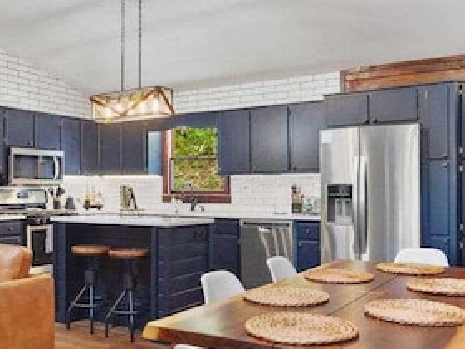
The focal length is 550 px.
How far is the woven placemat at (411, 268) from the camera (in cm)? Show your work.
Endpoints: (375, 267), (445, 269)
True size ≈ 37.4 cm
Size in the image = √((445 - 375)² + (269 - 267)²) = 70 px
Depth = focal length × true size / size in the image = 550 × 37.4 / 70 = 293.9 cm
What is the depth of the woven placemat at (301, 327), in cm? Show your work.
Endpoints: (243, 326), (359, 334)
True size ≈ 36.3 cm
Size in the image = √((359 - 243)² + (334 - 326)²) = 116 px
Depth = focal length × true size / size in the image = 550 × 36.3 / 116 = 172.1 cm
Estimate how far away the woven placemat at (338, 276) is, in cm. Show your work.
Endpoints: (304, 273), (373, 279)
True size ≈ 34.7 cm
Size in the image = √((373 - 304)² + (279 - 273)²) = 69 px
Depth = focal length × true size / size in the image = 550 × 34.7 / 69 = 276.6 cm
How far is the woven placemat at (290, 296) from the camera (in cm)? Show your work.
Endpoints: (241, 295), (329, 295)
True size ≈ 35.6 cm
Size in the image = 329 - 241 = 88 px
Depth = focal length × true size / size in the image = 550 × 35.6 / 88 = 222.5 cm
